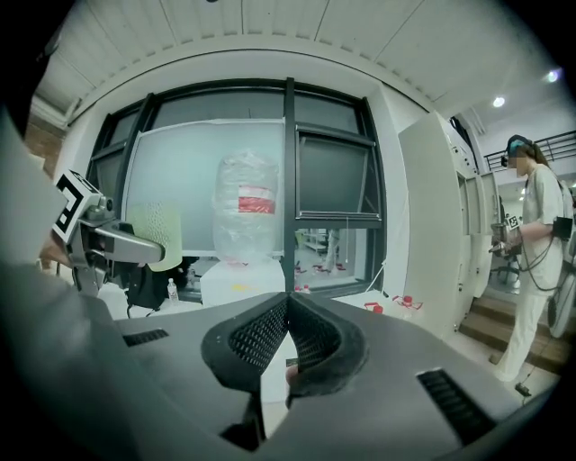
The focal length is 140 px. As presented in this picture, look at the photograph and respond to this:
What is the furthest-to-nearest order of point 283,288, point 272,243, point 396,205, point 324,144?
point 324,144
point 396,205
point 272,243
point 283,288

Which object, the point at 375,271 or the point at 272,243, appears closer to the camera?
the point at 272,243

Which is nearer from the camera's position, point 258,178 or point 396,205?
point 258,178

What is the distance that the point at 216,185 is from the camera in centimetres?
49.8

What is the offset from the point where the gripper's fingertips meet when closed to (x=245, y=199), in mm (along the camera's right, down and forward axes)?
(-148, -151, 364)

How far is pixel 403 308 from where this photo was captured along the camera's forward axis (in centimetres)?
69.9

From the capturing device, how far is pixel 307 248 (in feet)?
4.203

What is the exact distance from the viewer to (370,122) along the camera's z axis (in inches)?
46.52

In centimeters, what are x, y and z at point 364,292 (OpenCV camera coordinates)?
(75.9, 65.1, 116.9)

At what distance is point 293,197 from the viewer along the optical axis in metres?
1.058

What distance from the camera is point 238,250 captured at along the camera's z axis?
464 millimetres

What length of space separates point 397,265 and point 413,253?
0.633ft

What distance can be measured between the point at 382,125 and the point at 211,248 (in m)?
2.039

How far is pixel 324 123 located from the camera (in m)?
1.278

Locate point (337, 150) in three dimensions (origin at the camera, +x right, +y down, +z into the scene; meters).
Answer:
(0.506, -0.774, 1.240)

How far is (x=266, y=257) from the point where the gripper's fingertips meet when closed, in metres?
0.450

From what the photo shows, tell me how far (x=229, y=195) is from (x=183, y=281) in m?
1.162

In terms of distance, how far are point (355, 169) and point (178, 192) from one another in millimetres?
1752

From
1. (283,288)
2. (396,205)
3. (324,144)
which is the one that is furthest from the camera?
(324,144)

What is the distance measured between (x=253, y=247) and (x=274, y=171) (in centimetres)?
30.8

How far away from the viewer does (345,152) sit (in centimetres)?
125.3

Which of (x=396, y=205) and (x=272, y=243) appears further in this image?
(x=396, y=205)

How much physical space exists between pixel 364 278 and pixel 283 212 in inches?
46.21

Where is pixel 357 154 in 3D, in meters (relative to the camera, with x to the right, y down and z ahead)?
(0.746, -0.777, 1.271)

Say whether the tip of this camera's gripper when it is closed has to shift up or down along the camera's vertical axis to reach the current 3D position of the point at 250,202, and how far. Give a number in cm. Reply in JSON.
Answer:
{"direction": "up", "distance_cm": 14.1}

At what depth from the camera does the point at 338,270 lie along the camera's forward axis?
138.7 cm

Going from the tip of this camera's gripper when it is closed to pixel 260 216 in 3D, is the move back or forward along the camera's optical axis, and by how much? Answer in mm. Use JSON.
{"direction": "forward", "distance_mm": 383}
